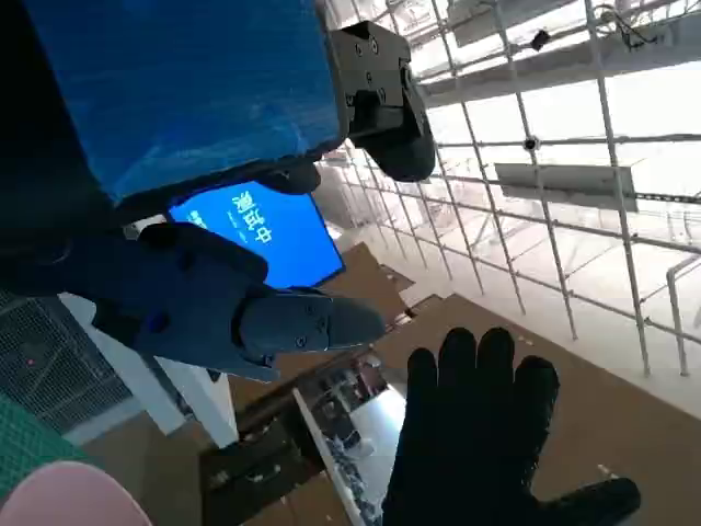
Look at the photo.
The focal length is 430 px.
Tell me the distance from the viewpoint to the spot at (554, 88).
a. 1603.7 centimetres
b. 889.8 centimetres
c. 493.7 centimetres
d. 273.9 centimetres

d.

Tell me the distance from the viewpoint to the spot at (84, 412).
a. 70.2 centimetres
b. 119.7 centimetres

b.

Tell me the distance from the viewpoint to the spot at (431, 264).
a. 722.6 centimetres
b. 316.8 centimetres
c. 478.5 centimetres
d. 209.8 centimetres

c.

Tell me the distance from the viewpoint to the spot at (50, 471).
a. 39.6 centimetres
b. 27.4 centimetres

b.

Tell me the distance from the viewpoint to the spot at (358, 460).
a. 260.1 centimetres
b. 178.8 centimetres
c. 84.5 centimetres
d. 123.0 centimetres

a.

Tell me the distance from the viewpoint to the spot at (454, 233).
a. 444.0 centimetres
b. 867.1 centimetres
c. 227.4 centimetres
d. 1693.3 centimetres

a.

